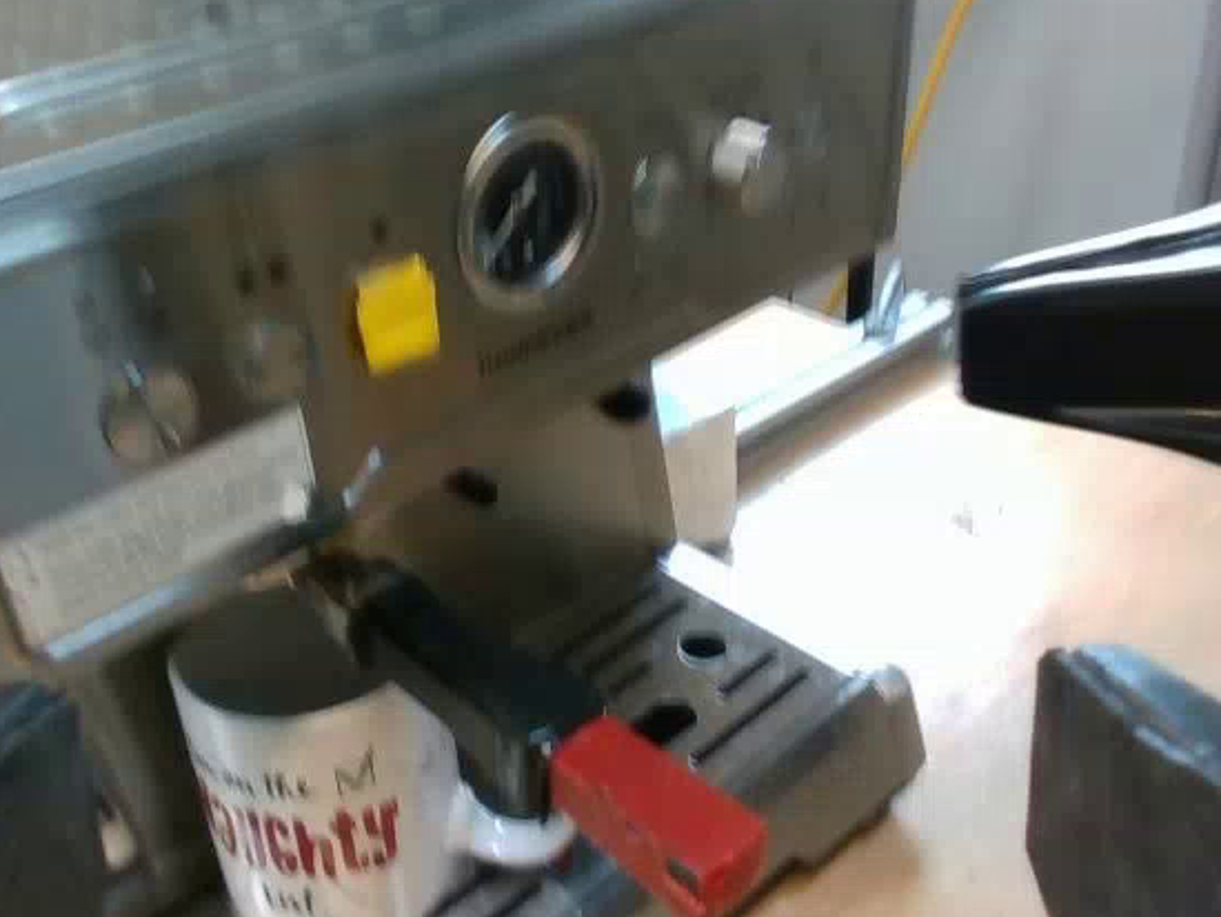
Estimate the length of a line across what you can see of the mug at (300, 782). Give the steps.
Actual size: about 11.4 cm
Opposite edges: (169, 671), (437, 898)
Size in the image = sqrt((437 - 169)^2 + (898 - 671)^2) = 351 px
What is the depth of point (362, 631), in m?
0.337
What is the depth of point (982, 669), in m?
0.596
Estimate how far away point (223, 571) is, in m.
0.297
